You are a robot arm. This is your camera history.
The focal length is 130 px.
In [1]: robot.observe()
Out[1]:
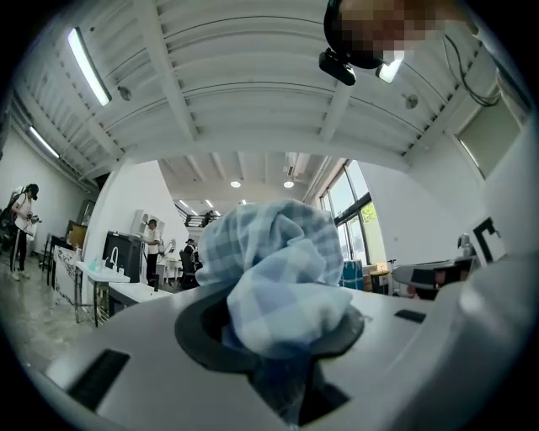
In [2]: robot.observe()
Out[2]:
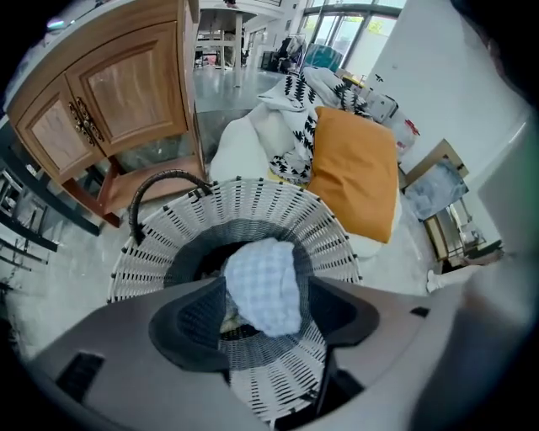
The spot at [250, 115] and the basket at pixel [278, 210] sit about 0.6 m from each other.
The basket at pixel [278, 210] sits 0.3 m from the camera.
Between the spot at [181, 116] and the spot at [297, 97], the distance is 0.5 m.
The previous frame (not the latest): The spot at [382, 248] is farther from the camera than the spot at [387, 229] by 0.4 m.
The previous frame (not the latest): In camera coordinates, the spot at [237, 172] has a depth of 7.3 m.
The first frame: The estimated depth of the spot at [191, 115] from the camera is 1.3 m.
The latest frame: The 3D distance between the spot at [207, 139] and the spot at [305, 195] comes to 0.8 m.
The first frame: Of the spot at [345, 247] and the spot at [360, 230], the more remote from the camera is the spot at [345, 247].
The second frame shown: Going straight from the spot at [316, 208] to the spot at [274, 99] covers 0.5 m.
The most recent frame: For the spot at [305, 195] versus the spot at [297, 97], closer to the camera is the spot at [305, 195].
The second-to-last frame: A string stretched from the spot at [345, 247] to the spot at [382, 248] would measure 1.8 m.
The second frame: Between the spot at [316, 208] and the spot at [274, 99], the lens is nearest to the spot at [316, 208].
